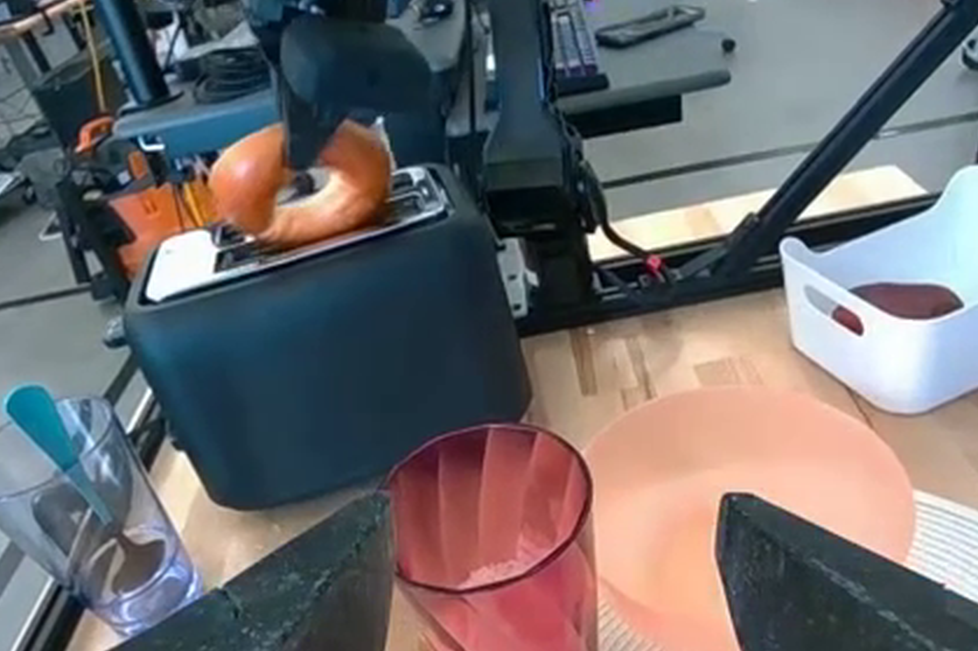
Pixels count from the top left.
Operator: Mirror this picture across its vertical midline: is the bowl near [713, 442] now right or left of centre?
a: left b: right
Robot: a
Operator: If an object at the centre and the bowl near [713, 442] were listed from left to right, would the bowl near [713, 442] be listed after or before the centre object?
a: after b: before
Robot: a
